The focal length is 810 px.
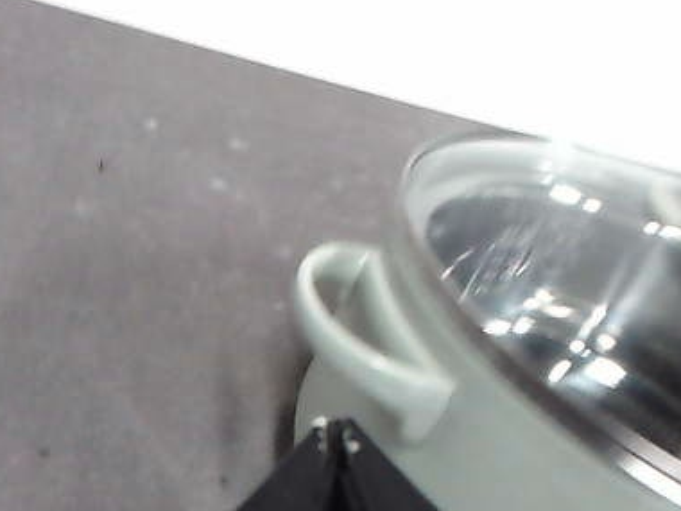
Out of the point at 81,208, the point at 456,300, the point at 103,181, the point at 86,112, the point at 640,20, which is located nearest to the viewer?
the point at 456,300

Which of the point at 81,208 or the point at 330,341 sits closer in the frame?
the point at 330,341

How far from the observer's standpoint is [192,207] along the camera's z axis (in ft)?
1.71

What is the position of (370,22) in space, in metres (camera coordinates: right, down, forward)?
(0.029, -0.225, 0.795)

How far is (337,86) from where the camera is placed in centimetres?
79.6

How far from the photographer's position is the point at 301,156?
0.64m

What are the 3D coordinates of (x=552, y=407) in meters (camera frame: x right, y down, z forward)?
(0.058, 0.042, 0.223)

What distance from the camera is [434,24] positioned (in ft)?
2.65

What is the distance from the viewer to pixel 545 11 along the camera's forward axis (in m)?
0.82

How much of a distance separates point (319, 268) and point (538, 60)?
641 mm

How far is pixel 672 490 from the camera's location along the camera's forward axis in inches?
8.33

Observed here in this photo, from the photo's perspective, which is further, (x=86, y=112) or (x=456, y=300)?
(x=86, y=112)

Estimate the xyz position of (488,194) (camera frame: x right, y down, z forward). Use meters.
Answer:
(0.066, -0.027, 0.367)

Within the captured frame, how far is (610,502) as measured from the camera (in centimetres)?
21.9

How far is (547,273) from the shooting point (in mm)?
398

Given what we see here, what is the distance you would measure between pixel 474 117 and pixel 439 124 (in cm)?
8.4

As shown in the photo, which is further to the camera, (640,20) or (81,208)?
(640,20)

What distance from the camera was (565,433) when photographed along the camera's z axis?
222 mm

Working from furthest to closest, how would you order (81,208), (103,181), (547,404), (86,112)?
(86,112) → (103,181) → (81,208) → (547,404)

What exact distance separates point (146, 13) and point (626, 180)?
1.682ft

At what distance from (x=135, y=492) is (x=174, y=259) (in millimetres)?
173

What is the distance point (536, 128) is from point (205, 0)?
0.38 m

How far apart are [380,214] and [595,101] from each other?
39.9cm
